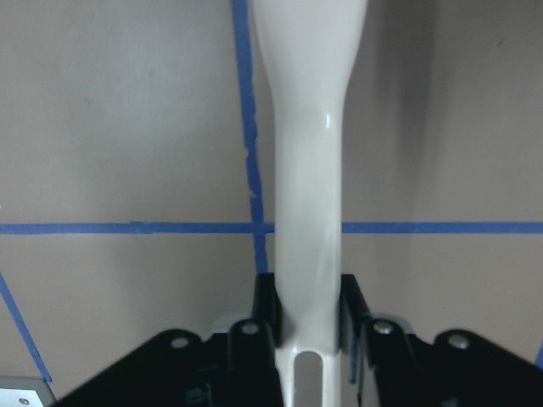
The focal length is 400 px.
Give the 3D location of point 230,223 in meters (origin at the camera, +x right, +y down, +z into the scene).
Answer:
(-0.037, 0.016, 0.306)

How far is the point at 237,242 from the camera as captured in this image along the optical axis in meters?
0.314

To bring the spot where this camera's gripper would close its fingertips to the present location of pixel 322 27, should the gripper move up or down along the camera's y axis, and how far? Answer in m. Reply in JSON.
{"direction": "up", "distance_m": 0.093}

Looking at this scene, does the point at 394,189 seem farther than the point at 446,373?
Yes

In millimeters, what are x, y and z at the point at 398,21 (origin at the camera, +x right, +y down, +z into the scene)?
(70, -106, 231)

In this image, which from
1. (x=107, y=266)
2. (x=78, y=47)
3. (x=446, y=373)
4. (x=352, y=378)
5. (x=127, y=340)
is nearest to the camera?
(x=446, y=373)

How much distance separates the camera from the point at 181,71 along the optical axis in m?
0.253

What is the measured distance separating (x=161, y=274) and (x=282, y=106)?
0.805ft

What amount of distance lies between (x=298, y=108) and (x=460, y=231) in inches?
8.52

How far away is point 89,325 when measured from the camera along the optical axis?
37.3cm

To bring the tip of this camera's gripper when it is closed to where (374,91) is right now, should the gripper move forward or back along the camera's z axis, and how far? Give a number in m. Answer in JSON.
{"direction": "forward", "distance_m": 0.092}

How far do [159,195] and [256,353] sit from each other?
222mm

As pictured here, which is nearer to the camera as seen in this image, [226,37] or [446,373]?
[446,373]

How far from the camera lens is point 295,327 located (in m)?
0.135

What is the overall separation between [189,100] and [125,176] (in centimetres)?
8.0

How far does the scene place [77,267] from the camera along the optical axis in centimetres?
34.0

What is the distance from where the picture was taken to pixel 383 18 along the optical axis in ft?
0.757

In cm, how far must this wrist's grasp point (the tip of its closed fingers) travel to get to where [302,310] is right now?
2.5

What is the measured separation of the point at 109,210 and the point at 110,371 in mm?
237

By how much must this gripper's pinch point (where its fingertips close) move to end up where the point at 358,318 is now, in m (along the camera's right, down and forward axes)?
(0.013, -0.003, -0.037)

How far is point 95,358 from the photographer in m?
0.396

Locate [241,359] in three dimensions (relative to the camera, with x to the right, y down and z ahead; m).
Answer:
(-0.009, 0.037, 0.094)

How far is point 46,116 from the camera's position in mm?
275

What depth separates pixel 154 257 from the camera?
1.077ft

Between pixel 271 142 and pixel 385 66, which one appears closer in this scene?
pixel 385 66

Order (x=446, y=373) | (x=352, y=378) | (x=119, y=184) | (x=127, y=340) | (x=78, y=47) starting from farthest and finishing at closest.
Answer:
(x=127, y=340) → (x=119, y=184) → (x=78, y=47) → (x=352, y=378) → (x=446, y=373)

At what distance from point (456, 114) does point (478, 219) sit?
83 millimetres
